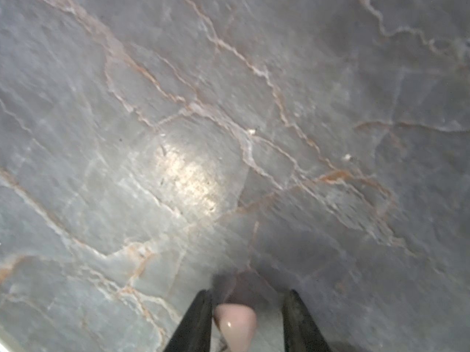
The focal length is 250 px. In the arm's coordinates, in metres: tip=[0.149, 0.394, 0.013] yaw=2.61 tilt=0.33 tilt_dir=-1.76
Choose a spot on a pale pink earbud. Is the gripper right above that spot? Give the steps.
Pale pink earbud: pixel (236, 318)
Where the gripper would land: (246, 305)
Offset right in the image ≈ -0.003 m
Offset up in the image ≈ -0.003 m
Image right, in the arm's axes = (cos(yaw), sin(yaw)) = (cos(2.61), sin(2.61)) = (-0.862, 0.507)
Image up, in the arm's axes = (-sin(yaw), cos(yaw)) = (-0.507, -0.862)
Move = offset right · image right + offset up · image up = -0.003 · (-0.862, 0.507) + (-0.003) · (-0.507, -0.862) = (0.004, 0.001) m
New position = tip + move = (0.149, 0.394) + (0.004, 0.001) = (0.153, 0.395) m
Length of the move = √(0.004² + 0.001²) = 0.004 m
Lined up (within 0.02 m)? 0.004 < 0.02, so yes
